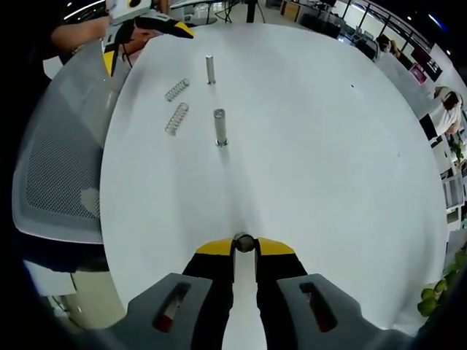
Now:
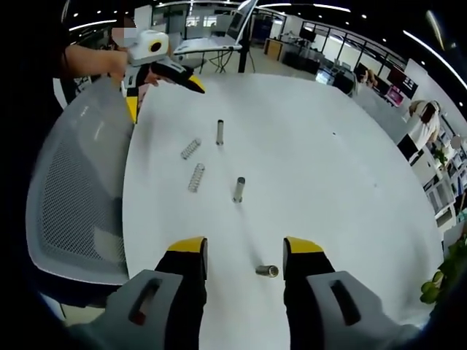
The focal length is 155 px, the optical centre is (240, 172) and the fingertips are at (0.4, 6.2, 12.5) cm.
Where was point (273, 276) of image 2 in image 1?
[246, 251]
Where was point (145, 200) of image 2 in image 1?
[123, 147]
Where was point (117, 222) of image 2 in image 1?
[97, 175]
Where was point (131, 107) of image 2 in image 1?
[107, 62]
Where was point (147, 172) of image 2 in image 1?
[130, 119]
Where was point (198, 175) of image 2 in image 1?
[180, 115]
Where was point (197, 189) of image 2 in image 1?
[177, 130]
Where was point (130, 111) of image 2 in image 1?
[106, 65]
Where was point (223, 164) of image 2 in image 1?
[212, 104]
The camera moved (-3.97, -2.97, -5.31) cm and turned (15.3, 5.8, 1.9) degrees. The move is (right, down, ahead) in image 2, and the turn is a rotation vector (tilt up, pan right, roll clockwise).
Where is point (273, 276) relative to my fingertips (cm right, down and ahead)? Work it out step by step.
Same point in image 1: (246, 251)
Lens distortion: too large to triangulate
Depth by eye ≈ 14.1 cm
Right of the camera ≈ 3.7 cm
Down from the camera ≈ 11.7 cm
Offset = (right, down, depth) - fingertips = (3.7, 11.7, 14.1) - (0.4, 6.2, 12.5) = (3.3, 5.5, 1.6) cm
Between the fingers? no
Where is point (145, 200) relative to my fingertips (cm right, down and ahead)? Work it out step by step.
Same point in image 1: (123, 147)
Lens distortion: too large to triangulate
Depth by eye ≈ 22.8 cm
Right of the camera ≈ -16.3 cm
Down from the camera ≈ 4.8 cm
Offset = (right, down, depth) - fingertips = (-16.3, 4.8, 22.8) - (0.4, 6.2, 12.5) = (-16.7, -1.4, 10.3) cm
Between the fingers? no
